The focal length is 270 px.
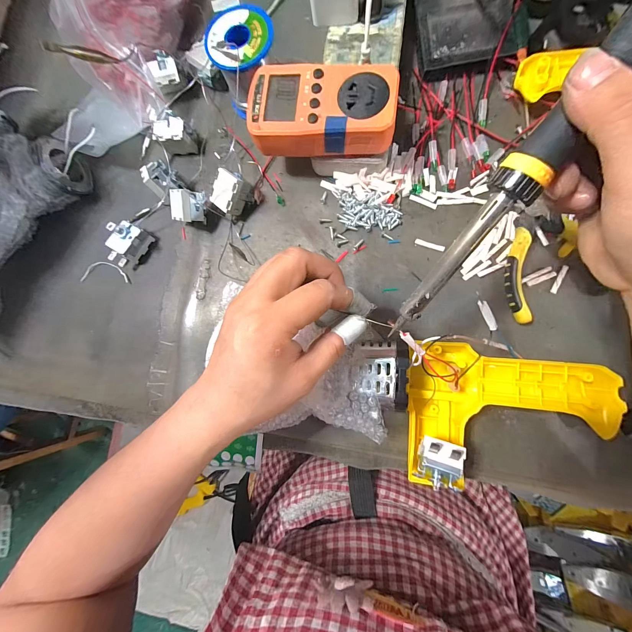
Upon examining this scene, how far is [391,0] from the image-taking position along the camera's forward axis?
0.892 ft

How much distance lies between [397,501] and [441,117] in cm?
40.2

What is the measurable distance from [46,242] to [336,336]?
39.3 centimetres

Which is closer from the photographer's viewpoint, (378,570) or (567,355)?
(378,570)

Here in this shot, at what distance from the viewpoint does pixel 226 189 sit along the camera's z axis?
277 mm

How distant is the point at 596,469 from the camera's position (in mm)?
232

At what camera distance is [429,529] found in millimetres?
273

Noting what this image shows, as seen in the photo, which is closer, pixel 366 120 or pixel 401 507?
pixel 366 120

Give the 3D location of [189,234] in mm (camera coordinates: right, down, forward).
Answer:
(-143, -92, 310)

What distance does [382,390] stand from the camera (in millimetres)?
216

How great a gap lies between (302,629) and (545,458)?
0.235 m

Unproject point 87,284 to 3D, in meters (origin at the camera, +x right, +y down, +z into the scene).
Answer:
(-0.264, -0.037, 0.318)

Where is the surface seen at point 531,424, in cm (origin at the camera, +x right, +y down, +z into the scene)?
(19.2, 9.7, 24.5)

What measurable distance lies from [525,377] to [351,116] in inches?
10.16

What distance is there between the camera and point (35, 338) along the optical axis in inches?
12.42

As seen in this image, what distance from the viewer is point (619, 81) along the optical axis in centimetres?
10.7

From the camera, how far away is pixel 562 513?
72.1cm

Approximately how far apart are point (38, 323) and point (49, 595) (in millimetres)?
271

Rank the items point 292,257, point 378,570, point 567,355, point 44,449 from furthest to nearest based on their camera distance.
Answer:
point 44,449 → point 567,355 → point 378,570 → point 292,257

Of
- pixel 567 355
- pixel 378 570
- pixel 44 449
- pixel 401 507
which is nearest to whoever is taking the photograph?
pixel 378 570

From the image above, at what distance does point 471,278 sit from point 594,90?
0.536ft

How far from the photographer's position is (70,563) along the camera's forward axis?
0.181 meters

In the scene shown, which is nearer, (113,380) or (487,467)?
(487,467)
